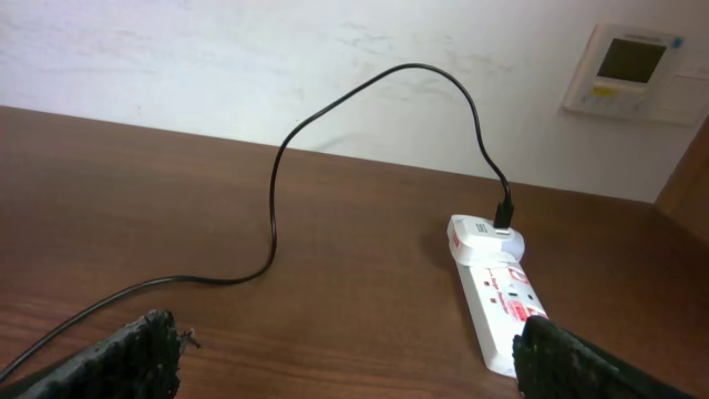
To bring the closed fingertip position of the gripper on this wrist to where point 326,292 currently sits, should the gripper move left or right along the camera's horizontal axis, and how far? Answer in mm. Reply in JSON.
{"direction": "left", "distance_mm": 24}

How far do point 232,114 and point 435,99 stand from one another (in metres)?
0.33

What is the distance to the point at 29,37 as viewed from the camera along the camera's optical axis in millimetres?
544

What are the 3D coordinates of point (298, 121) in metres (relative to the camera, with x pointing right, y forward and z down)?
(-0.087, 0.597, -0.128)

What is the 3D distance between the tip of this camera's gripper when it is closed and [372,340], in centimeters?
22.2

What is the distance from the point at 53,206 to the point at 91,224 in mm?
59

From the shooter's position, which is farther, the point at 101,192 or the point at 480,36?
the point at 480,36

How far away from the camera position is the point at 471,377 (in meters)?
0.28

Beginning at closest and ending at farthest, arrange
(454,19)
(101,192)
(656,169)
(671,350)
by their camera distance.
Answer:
(671,350) → (101,192) → (454,19) → (656,169)

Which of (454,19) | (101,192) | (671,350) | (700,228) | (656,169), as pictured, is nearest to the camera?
(671,350)

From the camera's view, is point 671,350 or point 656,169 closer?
point 671,350

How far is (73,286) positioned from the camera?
0.30 m

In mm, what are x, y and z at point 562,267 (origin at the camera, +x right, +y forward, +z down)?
(256, 433, 84)

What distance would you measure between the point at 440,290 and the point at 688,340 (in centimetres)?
25.0

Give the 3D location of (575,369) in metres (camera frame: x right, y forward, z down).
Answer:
(0.045, 0.071, 0.034)

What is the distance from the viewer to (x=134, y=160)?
50.3 centimetres

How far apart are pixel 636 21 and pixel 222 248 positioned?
633 millimetres

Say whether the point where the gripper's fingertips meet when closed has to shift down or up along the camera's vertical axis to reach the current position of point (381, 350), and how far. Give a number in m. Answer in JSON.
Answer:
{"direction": "down", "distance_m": 0.089}

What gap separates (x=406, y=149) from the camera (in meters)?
0.62

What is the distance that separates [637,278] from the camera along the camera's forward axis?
1.432 ft

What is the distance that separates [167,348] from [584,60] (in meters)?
0.64

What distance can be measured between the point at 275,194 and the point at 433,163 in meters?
0.29

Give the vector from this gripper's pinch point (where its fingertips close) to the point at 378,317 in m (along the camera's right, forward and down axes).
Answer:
(0.024, 0.228, 0.072)

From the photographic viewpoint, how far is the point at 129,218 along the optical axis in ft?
1.28

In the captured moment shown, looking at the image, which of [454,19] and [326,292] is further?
[454,19]

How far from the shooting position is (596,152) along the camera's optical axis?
607mm

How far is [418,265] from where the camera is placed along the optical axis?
394mm
